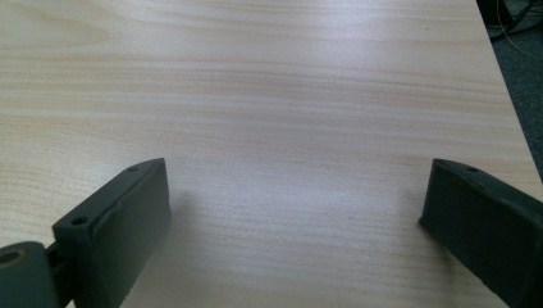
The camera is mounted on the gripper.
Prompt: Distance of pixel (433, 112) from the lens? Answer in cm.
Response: 12 cm.

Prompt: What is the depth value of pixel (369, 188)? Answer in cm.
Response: 11 cm.

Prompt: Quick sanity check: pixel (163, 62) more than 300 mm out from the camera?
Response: No.

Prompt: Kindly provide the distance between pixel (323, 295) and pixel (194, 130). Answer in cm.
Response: 8 cm.

